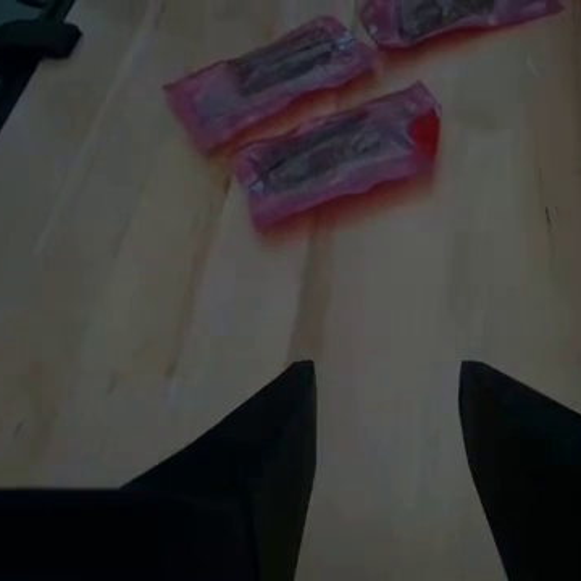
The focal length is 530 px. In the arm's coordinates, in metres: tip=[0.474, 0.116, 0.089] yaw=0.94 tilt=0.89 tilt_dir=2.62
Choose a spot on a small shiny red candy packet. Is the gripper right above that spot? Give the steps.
Small shiny red candy packet: pixel (362, 147)
Spot straight below the gripper: (407, 475)
Offset right in the picture ≈ -0.013 m
Offset up in the picture ≈ 0.153 m
Picture right, in the arm's axes = (cos(yaw), sin(yaw)) = (cos(0.94), sin(0.94)) = (0.590, 0.808)
Picture up, in the arm's axes = (-sin(yaw), cos(yaw)) = (-0.808, 0.590)
Move = offset right × picture right + offset up × picture up = -0.013 × (0.590, 0.808) + 0.153 × (-0.808, 0.590) = (-0.131, 0.080) m
Target = tip + move = (0.474, 0.116) + (-0.131, 0.080) = (0.343, 0.196) m
Length of the move = √((-0.131)² + 0.080²) = 0.153 m
Lined up (within 0.02 m)? 0.153 ≥ 0.02, so no
